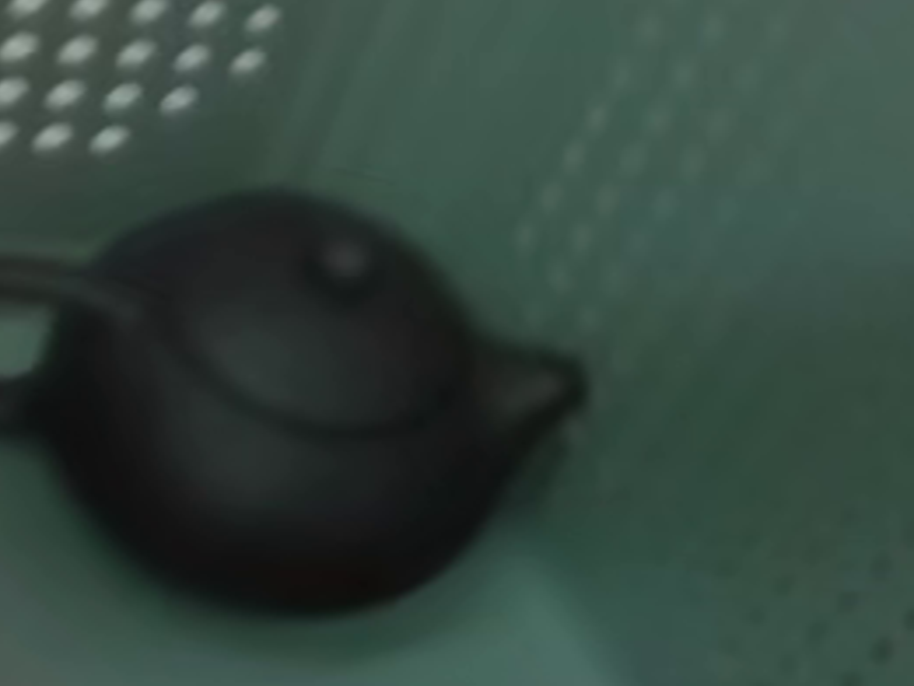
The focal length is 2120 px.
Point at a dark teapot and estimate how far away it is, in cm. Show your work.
Position in the image: (264, 390)
Edges: (111, 531), (335, 208)
Size in the image = sqrt((335 - 111)^2 + (531 - 208)^2) = 393 px
Actual size: about 6.6 cm
Depth = focal length * actual size / size in the image = 2120 * 6.6 / 393 = 35.6 cm
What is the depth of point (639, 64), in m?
0.353
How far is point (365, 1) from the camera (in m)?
0.370
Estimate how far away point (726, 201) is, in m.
0.346
